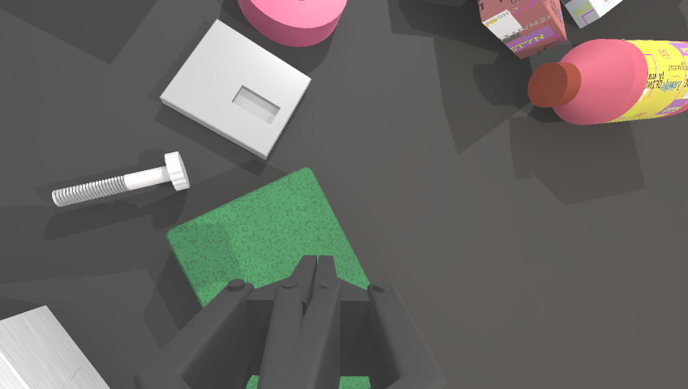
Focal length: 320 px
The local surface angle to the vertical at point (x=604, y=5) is 69°.
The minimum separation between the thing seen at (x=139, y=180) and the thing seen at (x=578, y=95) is 24 centimeters.
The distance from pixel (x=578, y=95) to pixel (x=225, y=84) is 23 centimeters.
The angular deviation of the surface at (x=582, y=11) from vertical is 21°.
